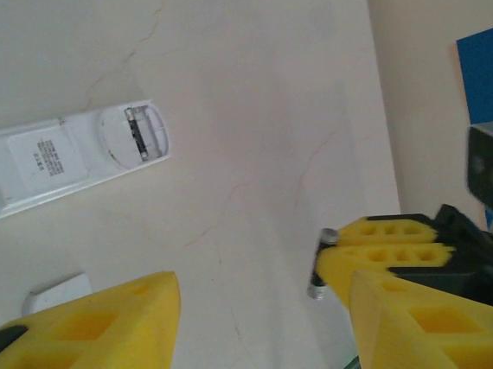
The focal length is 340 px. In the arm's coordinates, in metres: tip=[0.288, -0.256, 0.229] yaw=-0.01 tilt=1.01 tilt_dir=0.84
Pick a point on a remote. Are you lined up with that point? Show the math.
Remote: pixel (69, 158)
Going straight down, the gripper lands at: (46, 264)
Error right in the image ≈ 0.000 m
Error up in the image ≈ 0.072 m
Image right, in the arm's axes = (cos(yaw), sin(yaw)) = (cos(-0.01), sin(-0.01)) = (1.000, -0.010)
Image up, in the arm's axes = (-sin(yaw), cos(yaw)) = (0.010, 1.000)
Move = error right × image right + error up × image up = 0.000 × (1.000, -0.010) + 0.072 × (0.010, 1.000) = (0.001, 0.072) m
Goal = tip + move = (0.288, -0.256) + (0.001, 0.072) = (0.289, -0.184) m
Length of the move = √(0.001² + 0.072²) = 0.072 m
Lined up (within 0.02 m)? 0.072 ≥ 0.02, so no
